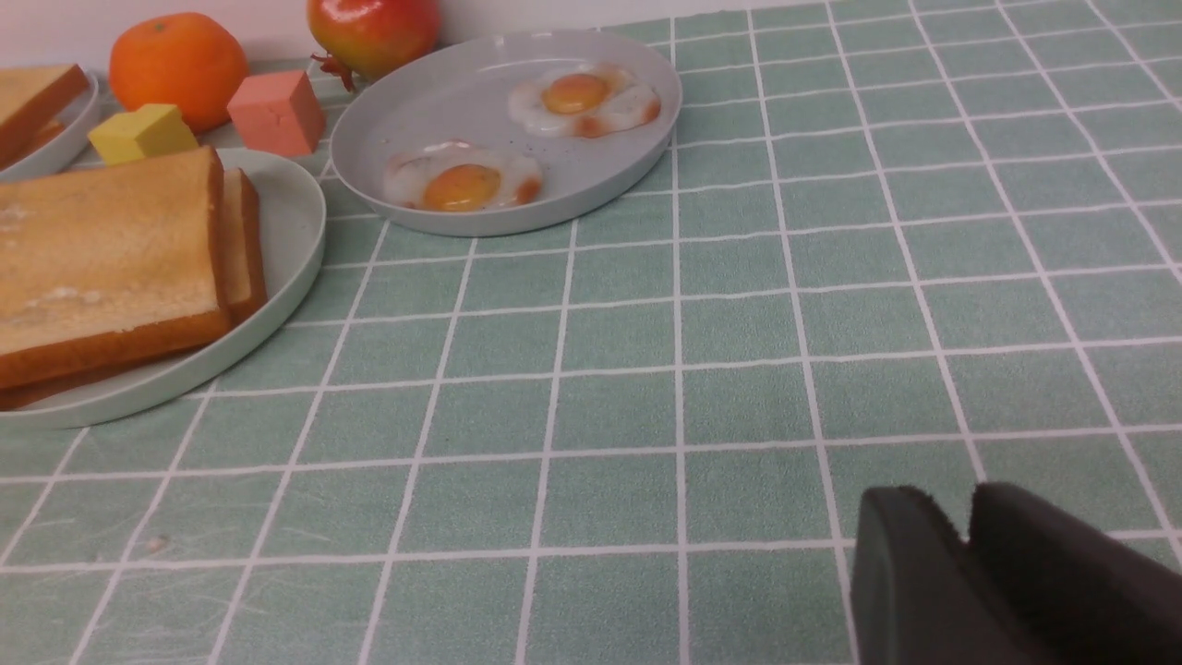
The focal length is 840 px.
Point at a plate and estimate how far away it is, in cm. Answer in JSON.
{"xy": [437, 102], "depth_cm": 50.0}
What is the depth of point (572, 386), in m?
0.32
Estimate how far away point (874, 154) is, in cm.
40.6
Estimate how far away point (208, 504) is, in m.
0.30
